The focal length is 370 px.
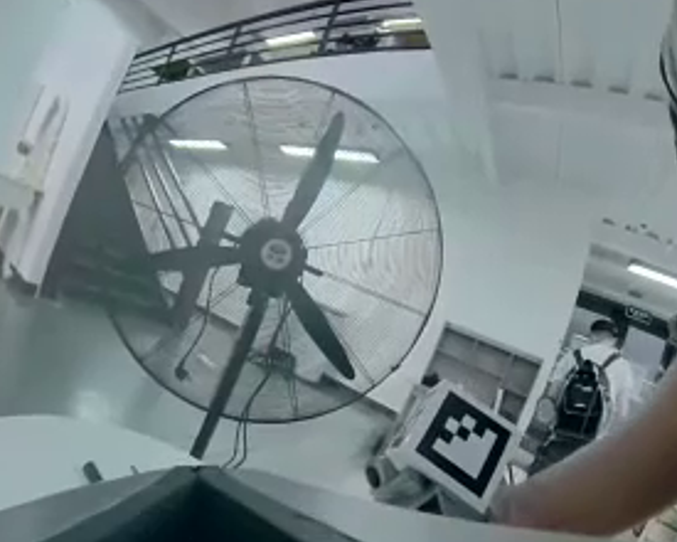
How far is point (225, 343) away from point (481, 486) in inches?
25.39

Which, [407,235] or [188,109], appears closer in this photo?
[188,109]

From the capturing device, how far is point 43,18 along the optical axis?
0.373 m

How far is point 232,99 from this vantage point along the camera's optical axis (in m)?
0.750

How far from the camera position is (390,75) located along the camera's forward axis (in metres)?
3.567

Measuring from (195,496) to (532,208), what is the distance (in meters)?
4.403

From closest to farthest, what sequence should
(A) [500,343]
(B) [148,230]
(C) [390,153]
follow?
(B) [148,230] → (C) [390,153] → (A) [500,343]

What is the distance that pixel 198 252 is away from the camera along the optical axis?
2.478ft

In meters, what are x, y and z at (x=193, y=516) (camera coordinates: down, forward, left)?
(0.071, 0.088, 0.036)

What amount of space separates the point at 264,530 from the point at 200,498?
2.6cm

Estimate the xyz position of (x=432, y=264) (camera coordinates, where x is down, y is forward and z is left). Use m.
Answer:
(-0.014, 0.913, -0.218)

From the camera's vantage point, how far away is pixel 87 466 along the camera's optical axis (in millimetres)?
346

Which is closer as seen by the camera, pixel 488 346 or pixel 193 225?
pixel 193 225

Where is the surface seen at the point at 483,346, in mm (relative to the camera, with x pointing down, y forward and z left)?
(672, 3579, -1361)

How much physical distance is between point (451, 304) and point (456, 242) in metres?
0.616

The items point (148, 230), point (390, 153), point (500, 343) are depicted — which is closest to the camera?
point (148, 230)

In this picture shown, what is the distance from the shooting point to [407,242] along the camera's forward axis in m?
0.897

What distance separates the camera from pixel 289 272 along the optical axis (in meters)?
0.822

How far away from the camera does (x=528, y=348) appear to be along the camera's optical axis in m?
3.489

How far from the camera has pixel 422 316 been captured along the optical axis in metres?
0.908

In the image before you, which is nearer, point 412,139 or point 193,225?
point 193,225

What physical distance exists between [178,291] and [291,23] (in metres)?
4.036

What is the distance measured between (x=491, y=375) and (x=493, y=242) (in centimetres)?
126.1
